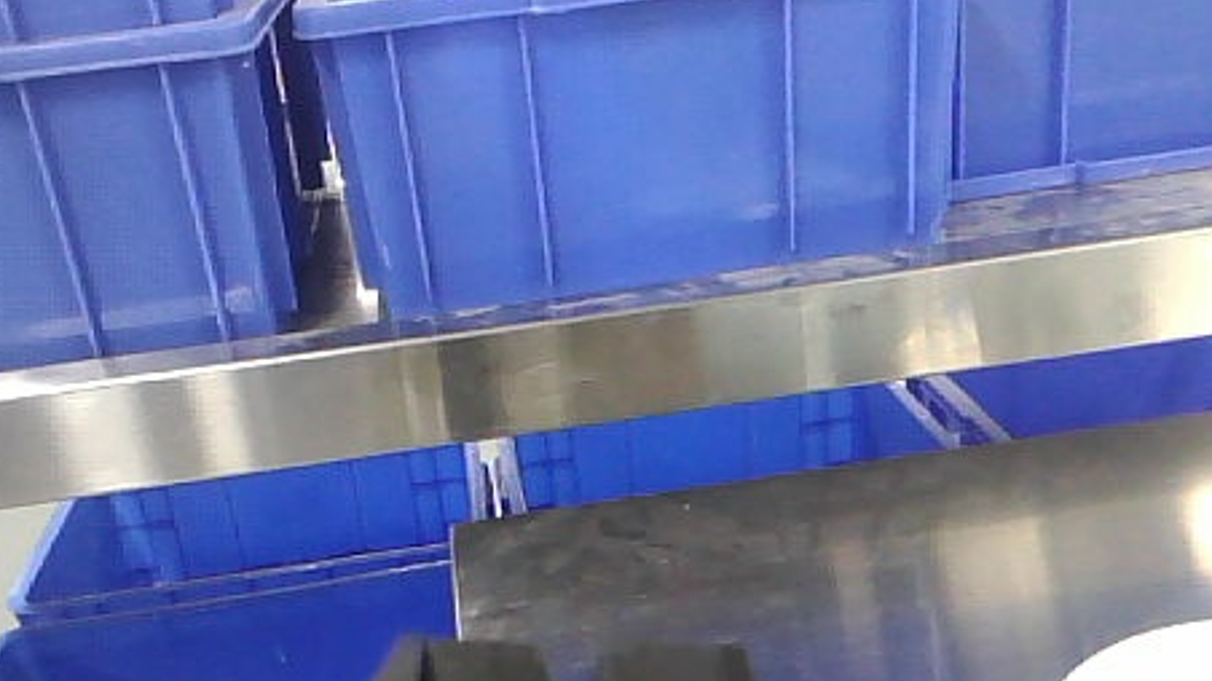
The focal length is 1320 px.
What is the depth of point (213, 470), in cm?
66.3
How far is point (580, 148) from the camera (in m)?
0.680
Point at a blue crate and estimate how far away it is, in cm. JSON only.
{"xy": [551, 132], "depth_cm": 67.6}
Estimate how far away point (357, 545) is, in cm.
144.7
